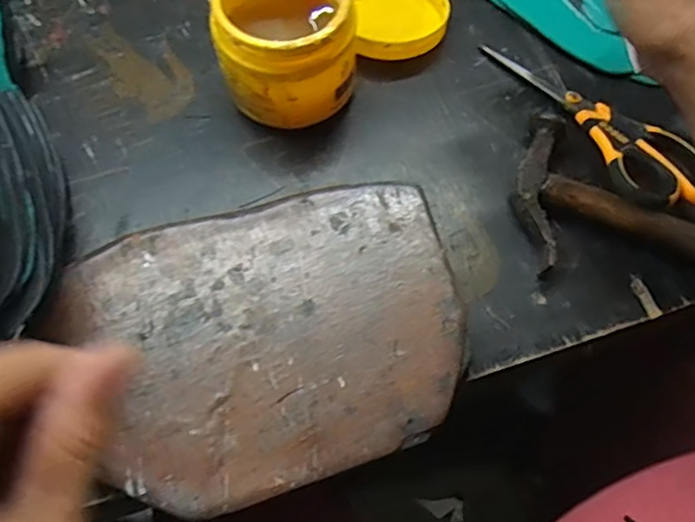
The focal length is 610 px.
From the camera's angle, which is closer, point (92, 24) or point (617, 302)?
point (617, 302)

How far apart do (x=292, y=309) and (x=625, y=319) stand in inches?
8.40

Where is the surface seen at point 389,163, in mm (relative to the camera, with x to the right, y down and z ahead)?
(31, -70, 437)

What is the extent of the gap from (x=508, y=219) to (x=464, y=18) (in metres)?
0.187

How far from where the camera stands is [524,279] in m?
0.401

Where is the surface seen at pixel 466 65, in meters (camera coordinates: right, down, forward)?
(0.095, -0.155, 0.474)

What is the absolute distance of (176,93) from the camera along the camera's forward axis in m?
0.457

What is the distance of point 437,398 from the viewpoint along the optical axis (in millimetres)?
350

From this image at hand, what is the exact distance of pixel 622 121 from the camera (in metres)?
0.440

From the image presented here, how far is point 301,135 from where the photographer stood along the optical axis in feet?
1.457

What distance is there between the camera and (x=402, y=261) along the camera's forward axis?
38.4 cm

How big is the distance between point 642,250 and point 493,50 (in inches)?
7.74

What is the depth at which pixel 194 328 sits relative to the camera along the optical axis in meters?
0.364

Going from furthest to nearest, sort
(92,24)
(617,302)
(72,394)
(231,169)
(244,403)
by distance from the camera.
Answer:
(92,24) > (231,169) > (617,302) > (244,403) > (72,394)

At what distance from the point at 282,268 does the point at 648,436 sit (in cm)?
52.1

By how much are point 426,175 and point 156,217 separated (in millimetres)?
189

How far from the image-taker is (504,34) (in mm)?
486

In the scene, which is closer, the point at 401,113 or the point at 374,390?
the point at 374,390

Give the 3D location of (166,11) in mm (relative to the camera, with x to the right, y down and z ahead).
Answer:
(-146, -201, 490)

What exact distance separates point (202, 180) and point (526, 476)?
83.9 centimetres

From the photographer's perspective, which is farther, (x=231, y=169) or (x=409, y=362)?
(x=231, y=169)

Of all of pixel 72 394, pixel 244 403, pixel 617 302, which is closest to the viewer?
pixel 72 394

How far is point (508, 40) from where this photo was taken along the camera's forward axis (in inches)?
18.97
